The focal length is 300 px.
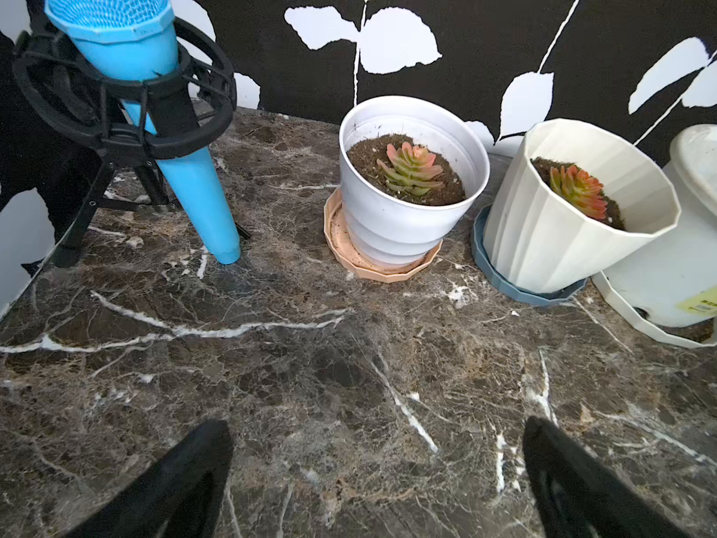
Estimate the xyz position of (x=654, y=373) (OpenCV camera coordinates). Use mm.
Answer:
(298, 99, 289)

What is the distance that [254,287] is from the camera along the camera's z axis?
300mm

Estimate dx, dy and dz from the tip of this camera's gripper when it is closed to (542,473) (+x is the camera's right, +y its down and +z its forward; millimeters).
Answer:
(47, 6, -12)

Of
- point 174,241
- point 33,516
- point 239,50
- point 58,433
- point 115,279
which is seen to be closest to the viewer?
point 33,516

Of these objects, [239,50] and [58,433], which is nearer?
[58,433]

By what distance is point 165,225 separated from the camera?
32.6 cm

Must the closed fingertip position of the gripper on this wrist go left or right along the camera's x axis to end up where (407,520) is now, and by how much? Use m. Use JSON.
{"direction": "right", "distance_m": 0.030}

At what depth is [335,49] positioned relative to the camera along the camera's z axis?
39.2 cm

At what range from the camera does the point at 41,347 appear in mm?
256

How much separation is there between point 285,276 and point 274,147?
18.9cm

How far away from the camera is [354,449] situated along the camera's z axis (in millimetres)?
238

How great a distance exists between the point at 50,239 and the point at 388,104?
370mm

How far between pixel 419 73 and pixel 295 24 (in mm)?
167

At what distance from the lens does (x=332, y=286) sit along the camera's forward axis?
12.12 inches

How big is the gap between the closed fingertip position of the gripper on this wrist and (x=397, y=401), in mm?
173

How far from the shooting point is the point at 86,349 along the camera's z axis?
0.259 meters

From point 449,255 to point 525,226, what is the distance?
0.098 meters

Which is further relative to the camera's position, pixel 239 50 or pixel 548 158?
pixel 239 50

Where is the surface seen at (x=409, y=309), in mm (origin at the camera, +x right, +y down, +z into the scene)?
(52, 38, 303)

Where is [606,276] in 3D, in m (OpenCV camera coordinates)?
(0.279, 0.008, 0.324)

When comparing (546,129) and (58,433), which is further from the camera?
(546,129)

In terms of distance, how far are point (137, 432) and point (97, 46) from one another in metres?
0.229

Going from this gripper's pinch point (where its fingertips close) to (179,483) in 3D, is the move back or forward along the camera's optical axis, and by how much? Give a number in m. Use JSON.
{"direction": "back", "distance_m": 0.020}

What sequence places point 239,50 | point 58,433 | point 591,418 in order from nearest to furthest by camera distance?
point 58,433 < point 591,418 < point 239,50

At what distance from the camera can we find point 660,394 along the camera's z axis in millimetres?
279

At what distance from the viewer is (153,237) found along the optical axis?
31.8 centimetres

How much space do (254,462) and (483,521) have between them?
0.565 feet
